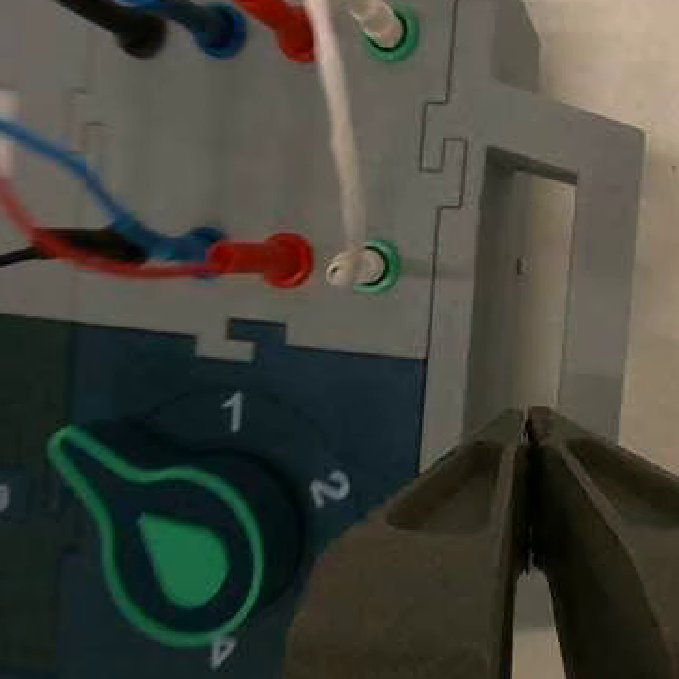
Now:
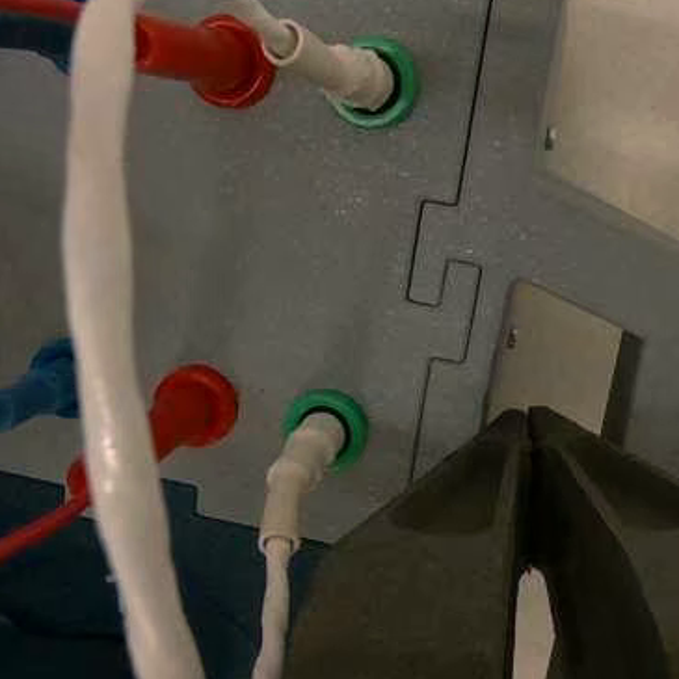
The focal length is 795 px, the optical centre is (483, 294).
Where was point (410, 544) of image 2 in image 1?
on the gripper
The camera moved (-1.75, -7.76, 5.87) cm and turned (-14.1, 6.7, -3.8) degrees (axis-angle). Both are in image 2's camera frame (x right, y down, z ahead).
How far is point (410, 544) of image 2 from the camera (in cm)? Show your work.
In image 1: it moves with the camera, so can't triangulate
Depth ~ 8.6 cm
